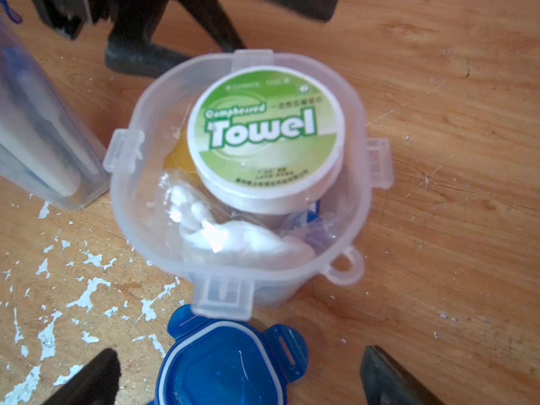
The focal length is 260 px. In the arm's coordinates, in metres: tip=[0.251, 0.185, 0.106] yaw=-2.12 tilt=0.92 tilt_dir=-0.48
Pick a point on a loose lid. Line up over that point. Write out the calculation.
Loose lid: at (220, 391)
Spot straight below the gripper: (254, 356)
Error right in the picture ~ -0.021 m
Error up in the picture ~ -0.020 m
Picture right, in the arm's axes = (cos(yaw), sin(yaw)) = (cos(-2.12), sin(-2.12)) = (-0.522, -0.853)
Picture up, in the arm's axes = (-sin(yaw), cos(yaw)) = (0.853, -0.522)
Move = error right * picture right + error up * picture up = -0.021 * (-0.522, -0.853) + (-0.020) * (0.853, -0.522) = (-0.006, 0.028) m
Target = tip + move = (0.251, 0.185) + (-0.006, 0.028) = (0.245, 0.213) m
Length of the move = sqrt((-0.006)**2 + 0.028**2) = 0.029 m
Lined up to begin with (within 0.02 m)? 0.029 >= 0.02, so no
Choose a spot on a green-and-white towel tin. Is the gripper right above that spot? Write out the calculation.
Green-and-white towel tin: at (266, 138)
Spot straight below the gripper: (254, 356)
Error right in the picture ~ 0.011 m
Error up in the picture ~ 0.066 m
Picture right, in the arm's axes = (cos(yaw), sin(yaw)) = (cos(-2.12), sin(-2.12)) = (-0.522, -0.853)
Picture up, in the arm's axes = (-sin(yaw), cos(yaw)) = (0.853, -0.522)
Move = error right * picture right + error up * picture up = 0.011 * (-0.522, -0.853) + 0.066 * (0.853, -0.522) = (0.051, -0.044) m
Target = tip + move = (0.251, 0.185) + (0.051, -0.044) = (0.302, 0.141) m
Length of the move = sqrt(0.051**2 + (-0.044)**2) = 0.067 m
Lined up (within 0.02 m)? 0.067 >= 0.02, so no
